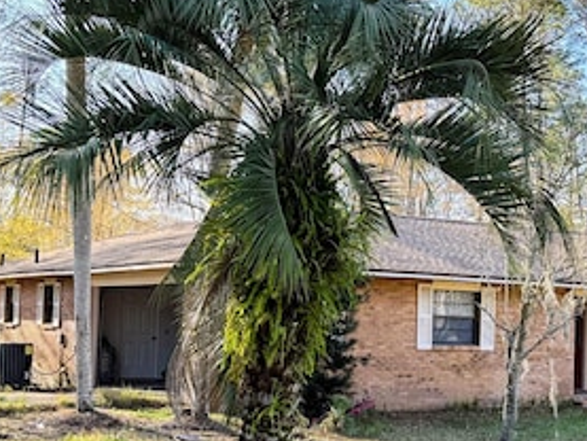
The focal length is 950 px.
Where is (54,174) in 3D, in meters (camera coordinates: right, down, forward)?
(-1.53, -0.29, 6.40)

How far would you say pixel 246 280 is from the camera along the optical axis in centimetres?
677

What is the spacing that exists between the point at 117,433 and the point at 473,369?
6.58 metres

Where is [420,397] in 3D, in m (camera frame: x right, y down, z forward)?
(2.17, 3.03, 15.94)

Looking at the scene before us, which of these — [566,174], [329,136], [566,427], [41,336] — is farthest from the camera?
[41,336]

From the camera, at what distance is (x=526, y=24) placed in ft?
21.7

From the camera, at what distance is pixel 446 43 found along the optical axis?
658 centimetres

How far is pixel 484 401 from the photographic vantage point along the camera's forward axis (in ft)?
54.2

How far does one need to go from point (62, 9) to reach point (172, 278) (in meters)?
2.25

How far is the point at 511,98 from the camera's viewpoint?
21.7ft

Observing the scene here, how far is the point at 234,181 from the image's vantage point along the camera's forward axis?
6389mm

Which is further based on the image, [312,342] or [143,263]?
[143,263]

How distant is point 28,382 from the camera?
2087 centimetres

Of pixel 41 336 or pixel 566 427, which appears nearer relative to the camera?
pixel 566 427

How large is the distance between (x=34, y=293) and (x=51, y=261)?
81 cm

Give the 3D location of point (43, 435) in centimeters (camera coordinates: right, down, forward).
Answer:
(-317, 276, 1248)

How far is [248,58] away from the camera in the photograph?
7027mm

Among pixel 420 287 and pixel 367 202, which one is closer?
pixel 367 202

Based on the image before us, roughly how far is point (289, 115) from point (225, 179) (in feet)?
2.21

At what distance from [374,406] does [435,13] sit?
988 centimetres

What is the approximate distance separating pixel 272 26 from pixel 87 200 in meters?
1.75

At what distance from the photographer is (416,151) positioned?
6513 mm

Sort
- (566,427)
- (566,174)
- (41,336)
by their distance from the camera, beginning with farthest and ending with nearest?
1. (41,336)
2. (566,427)
3. (566,174)
